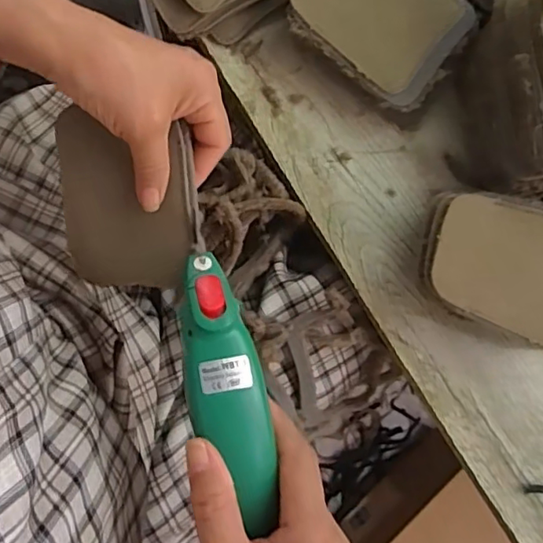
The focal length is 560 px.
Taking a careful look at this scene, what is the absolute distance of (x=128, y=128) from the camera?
27.6cm

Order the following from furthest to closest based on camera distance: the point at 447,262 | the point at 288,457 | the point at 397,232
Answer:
the point at 397,232 → the point at 447,262 → the point at 288,457

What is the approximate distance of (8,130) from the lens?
40.5cm

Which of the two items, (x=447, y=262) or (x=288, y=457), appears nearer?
(x=288, y=457)

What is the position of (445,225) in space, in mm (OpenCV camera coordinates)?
(119, -35, 405)

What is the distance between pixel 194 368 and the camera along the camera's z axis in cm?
28.8

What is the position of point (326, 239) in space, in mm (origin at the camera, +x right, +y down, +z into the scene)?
(41, -28, 447)

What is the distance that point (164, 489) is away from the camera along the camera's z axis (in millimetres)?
441

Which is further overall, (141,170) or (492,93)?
(492,93)

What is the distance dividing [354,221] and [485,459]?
0.649 feet

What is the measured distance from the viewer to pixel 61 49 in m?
0.25

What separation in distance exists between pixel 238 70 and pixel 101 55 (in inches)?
7.96

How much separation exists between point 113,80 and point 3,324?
128 mm

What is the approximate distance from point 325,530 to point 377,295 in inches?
8.01

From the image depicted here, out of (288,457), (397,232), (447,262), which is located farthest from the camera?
(397,232)

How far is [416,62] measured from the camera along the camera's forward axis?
1.349 ft

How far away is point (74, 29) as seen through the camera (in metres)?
0.25

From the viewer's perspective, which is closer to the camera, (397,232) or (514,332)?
(514,332)

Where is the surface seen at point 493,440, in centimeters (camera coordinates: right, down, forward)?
(16.2, 12.0, 46.2)

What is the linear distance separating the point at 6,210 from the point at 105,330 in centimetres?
13.9

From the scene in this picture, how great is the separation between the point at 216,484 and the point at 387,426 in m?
0.78

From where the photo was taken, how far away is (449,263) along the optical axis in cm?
40.3

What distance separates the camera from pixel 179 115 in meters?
0.30
